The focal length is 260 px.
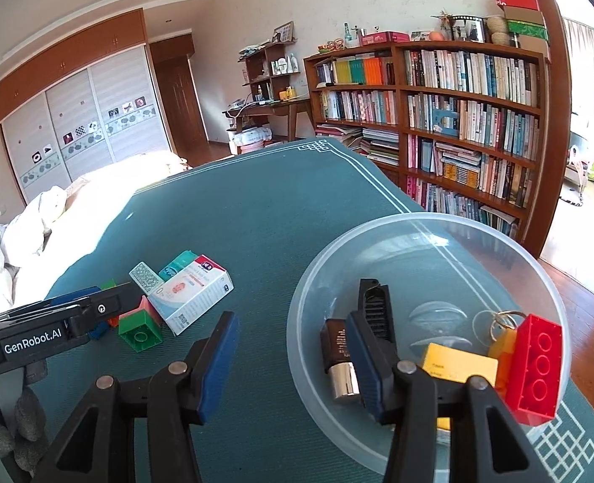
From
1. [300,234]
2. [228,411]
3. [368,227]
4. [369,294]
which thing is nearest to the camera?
[228,411]

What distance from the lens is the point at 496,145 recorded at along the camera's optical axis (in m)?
0.899

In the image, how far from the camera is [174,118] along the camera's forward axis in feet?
13.542

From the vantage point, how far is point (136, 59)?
220.1cm

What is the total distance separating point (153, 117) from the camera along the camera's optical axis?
271.3 centimetres

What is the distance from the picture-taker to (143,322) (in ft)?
0.603

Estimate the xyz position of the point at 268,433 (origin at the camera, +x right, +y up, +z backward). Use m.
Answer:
(-0.018, -0.122, -0.132)

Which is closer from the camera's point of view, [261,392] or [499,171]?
[261,392]

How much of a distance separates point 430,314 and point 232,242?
0.751ft

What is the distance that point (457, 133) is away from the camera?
1051 mm

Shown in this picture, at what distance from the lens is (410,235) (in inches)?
9.04

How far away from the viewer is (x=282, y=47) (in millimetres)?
1919

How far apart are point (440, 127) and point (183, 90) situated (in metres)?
4.814

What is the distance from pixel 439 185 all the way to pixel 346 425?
4.783 feet

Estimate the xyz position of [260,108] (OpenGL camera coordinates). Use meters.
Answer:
(-0.294, 1.084, -1.904)

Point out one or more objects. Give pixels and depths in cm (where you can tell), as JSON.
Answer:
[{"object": "yellow box", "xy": [458, 364], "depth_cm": 10.0}, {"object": "clear bowl", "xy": [423, 233]}, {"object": "orange tag", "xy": [502, 349], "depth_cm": 11.8}, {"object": "red brick", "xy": [536, 374]}, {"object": "silver cap", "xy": [344, 382], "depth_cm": 13.8}, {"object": "black comb", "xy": [374, 313], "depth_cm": 17.9}]

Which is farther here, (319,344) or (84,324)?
(319,344)

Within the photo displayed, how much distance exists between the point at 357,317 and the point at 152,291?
0.681ft
